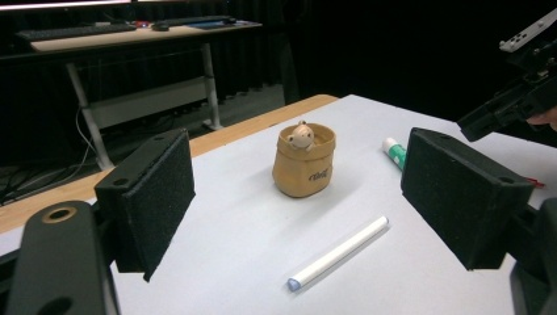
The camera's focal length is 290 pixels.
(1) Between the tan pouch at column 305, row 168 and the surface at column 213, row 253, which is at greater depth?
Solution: the tan pouch at column 305, row 168
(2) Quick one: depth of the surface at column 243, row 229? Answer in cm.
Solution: 33.9cm
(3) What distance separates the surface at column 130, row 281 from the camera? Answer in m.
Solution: 0.278m
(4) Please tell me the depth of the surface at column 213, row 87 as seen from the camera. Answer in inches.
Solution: 75.6in
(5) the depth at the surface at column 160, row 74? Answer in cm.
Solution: 206.1cm
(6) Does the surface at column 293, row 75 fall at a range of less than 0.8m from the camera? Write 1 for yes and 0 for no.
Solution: 0
